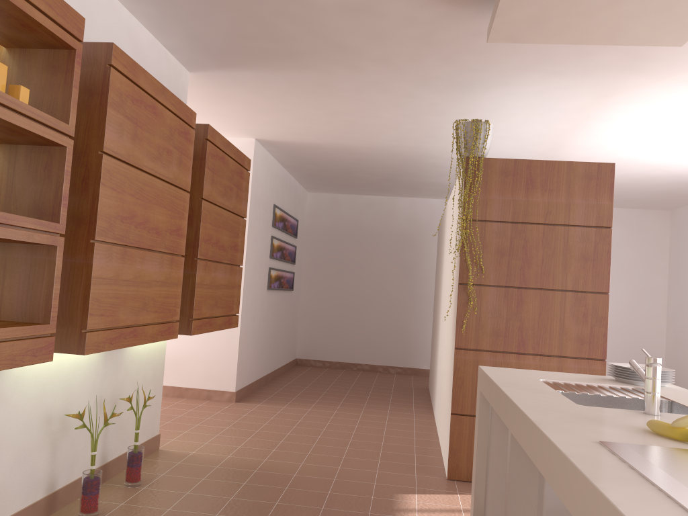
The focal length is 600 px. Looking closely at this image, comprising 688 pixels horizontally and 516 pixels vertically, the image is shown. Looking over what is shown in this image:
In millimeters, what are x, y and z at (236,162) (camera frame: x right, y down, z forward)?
(-710, -630, 3947)

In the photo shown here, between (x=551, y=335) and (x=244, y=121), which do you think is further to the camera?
(x=244, y=121)

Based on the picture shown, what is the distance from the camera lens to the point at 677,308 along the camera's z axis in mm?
7703

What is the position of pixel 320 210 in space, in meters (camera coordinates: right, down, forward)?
(-0.34, -0.69, 8.63)

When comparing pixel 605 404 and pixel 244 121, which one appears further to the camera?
pixel 244 121

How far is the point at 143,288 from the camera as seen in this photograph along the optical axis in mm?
2683

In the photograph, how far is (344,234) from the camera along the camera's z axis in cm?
856

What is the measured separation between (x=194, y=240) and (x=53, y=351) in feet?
4.58

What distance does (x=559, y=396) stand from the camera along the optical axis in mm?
2041

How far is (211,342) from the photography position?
18.4ft

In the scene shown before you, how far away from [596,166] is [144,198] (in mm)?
2656

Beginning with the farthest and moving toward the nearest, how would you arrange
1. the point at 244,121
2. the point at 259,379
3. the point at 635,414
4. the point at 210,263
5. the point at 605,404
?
the point at 259,379 → the point at 244,121 → the point at 210,263 → the point at 605,404 → the point at 635,414

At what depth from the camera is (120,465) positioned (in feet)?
11.0

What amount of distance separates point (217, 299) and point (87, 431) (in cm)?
107

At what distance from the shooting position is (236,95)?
4.41 meters

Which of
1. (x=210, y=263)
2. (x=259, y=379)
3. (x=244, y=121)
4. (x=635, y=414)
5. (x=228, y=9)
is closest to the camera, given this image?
(x=635, y=414)

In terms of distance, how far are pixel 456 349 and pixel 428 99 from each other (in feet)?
5.80

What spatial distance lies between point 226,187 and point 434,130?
6.68 ft

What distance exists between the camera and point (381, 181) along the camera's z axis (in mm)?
7397

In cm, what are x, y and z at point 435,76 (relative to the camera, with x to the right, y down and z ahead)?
(58, -115, 377)

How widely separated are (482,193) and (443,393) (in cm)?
165

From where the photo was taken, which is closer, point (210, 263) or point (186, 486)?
point (186, 486)

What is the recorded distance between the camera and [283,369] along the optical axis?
7.62 meters
